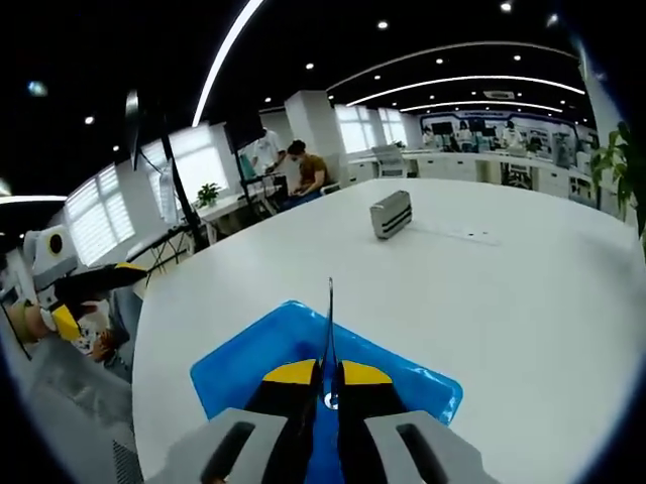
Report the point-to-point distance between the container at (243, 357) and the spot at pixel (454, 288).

~0.8 ft

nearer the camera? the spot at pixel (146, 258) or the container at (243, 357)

The container at (243, 357)

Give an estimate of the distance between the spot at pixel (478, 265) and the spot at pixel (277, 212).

~7.1 ft

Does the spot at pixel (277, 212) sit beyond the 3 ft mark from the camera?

Yes

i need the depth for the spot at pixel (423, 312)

~0.7 ft

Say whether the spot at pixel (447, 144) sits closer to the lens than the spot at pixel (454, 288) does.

No

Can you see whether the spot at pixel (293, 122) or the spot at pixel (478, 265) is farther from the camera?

The spot at pixel (293, 122)

